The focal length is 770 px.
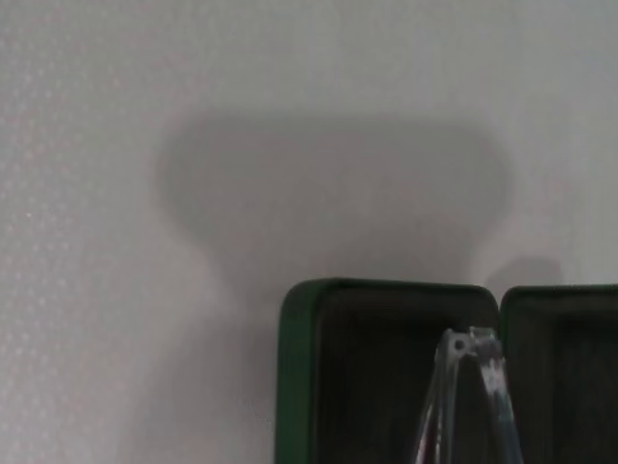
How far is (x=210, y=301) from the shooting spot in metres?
0.190

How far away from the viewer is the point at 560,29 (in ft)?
0.793

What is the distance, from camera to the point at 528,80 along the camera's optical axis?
9.26 inches

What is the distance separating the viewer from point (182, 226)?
18.8 cm

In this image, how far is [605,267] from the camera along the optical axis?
0.801 ft

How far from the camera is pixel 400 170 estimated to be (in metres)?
0.213

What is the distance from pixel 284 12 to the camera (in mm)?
202

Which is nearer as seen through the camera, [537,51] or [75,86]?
[75,86]

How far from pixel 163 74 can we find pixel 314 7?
0.150 feet

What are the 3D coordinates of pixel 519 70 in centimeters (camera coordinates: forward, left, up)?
(23.4, -6.3, 4.9)

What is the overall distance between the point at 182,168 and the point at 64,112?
2.9cm

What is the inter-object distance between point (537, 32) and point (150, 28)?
11.9 centimetres

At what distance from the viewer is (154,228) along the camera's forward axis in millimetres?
186

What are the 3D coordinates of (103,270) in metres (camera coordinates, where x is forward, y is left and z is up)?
(0.180, 0.047, -0.009)

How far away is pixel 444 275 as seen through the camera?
218 mm

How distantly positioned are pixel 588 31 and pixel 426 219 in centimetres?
8.7

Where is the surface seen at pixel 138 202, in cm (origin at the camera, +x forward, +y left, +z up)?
(18.4, 4.0, 0.7)

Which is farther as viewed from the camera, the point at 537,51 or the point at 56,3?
the point at 537,51

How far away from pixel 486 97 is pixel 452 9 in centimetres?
2.7
